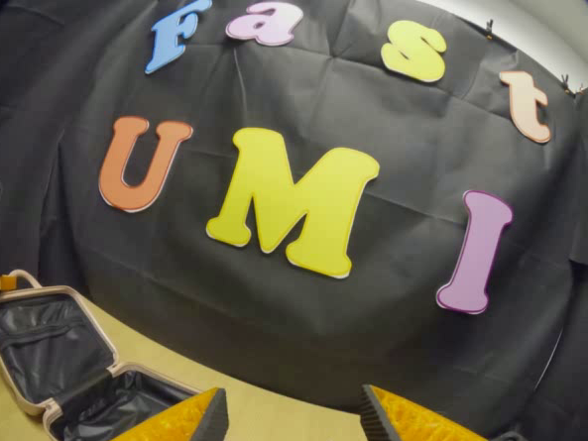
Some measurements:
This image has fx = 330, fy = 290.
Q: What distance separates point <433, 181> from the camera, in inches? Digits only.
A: 27.9
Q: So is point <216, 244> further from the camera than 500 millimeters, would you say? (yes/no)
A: Yes
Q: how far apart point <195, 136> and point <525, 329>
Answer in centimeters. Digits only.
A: 107.6
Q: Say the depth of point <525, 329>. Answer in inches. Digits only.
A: 25.5
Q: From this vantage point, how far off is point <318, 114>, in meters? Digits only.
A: 0.795
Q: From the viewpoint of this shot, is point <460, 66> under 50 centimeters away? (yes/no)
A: No
